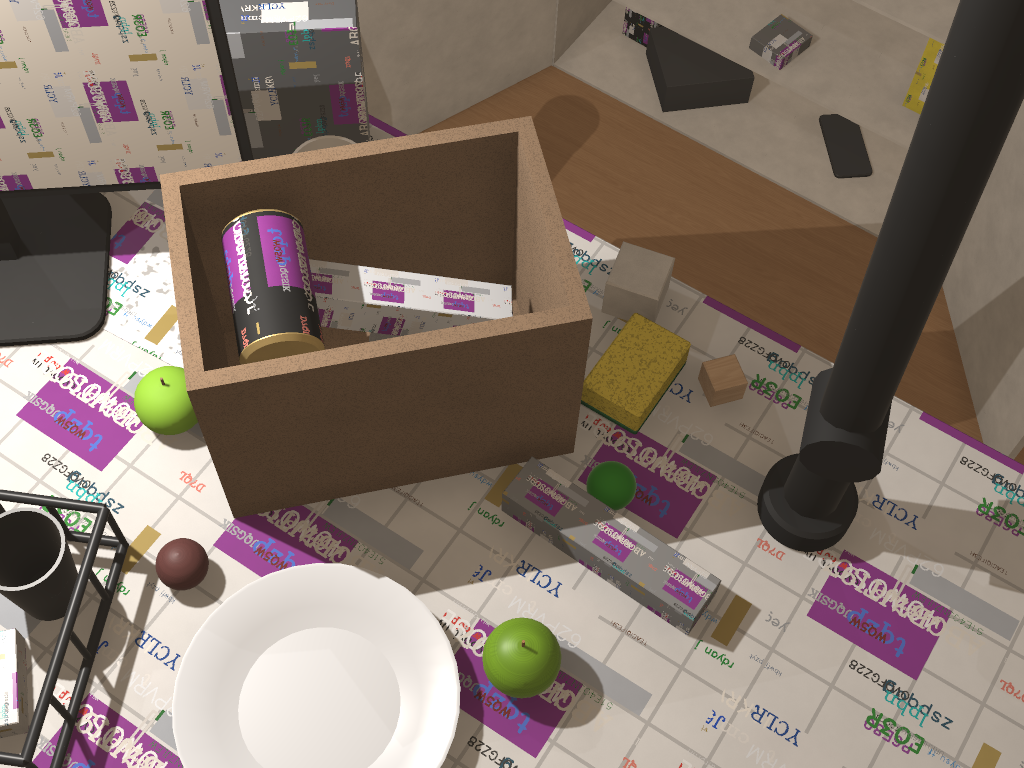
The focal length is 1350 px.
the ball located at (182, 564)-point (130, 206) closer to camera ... The ball located at (182, 564)
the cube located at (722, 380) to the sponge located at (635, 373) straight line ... 7.8 cm
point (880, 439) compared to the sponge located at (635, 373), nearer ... Point (880, 439)
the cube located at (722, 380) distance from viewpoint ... 120.0 cm
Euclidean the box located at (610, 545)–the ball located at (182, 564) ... 34.8 cm
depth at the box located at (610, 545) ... 111.3 cm
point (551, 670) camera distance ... 105.1 cm
